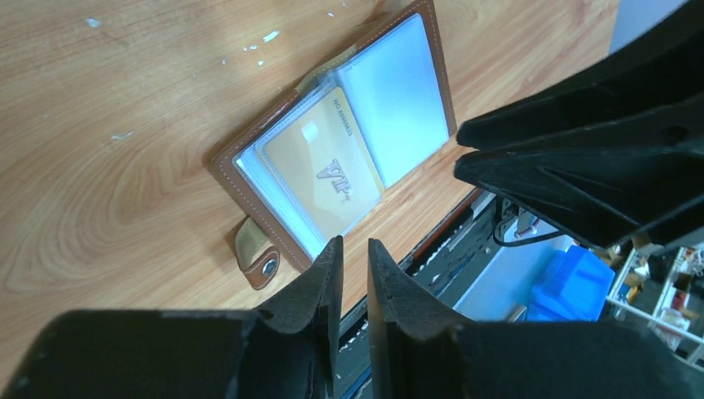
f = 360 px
Prompt: Please work out how wide the gold credit card at 316,154 is. Reply in plain English.
Response: About 2.1 inches, judging by the image.

Prompt: Estimate depth: the gold credit card at 316,154. Reply in plain English.
Response: It's about 7.8 inches away.

